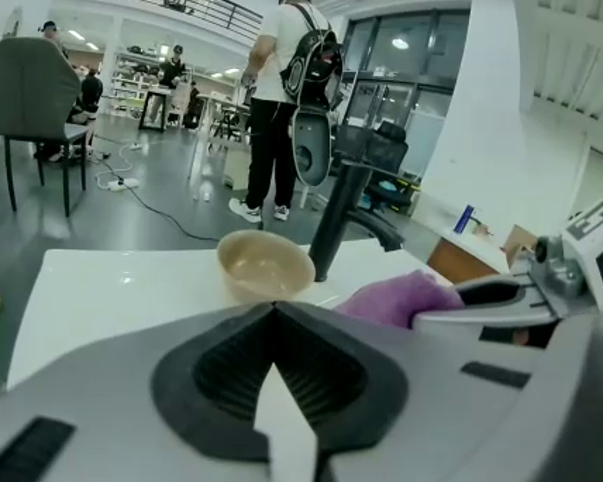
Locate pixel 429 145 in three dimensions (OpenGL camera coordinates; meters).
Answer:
(2.036, 1.383, -2.898)

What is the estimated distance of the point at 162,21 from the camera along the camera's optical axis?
205.0 cm

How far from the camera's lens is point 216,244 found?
3.389 ft

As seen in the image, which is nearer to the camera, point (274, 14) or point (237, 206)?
point (274, 14)

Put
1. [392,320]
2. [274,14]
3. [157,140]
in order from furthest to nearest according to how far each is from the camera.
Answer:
[157,140]
[274,14]
[392,320]

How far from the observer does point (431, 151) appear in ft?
9.463

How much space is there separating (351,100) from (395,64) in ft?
3.697

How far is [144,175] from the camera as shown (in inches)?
50.86

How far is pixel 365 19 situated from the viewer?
9.784 feet

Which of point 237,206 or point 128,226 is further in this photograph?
point 237,206

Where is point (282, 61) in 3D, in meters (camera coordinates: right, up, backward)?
(-0.071, 0.895, -0.827)

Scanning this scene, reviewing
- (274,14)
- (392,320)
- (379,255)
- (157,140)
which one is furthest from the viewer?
(157,140)

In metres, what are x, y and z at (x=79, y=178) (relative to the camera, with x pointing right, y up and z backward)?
(-1.407, 0.332, -0.882)

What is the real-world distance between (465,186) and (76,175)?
395.3 centimetres

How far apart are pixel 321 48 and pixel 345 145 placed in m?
1.145

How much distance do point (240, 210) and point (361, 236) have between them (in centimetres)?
103.1

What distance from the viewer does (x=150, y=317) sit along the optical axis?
163 millimetres

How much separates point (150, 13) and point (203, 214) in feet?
14.241

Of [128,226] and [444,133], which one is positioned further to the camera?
[444,133]

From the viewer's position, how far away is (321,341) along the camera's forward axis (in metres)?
0.080

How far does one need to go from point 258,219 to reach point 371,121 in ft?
11.107

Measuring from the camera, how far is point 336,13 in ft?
10.244

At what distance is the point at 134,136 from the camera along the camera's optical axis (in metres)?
1.945
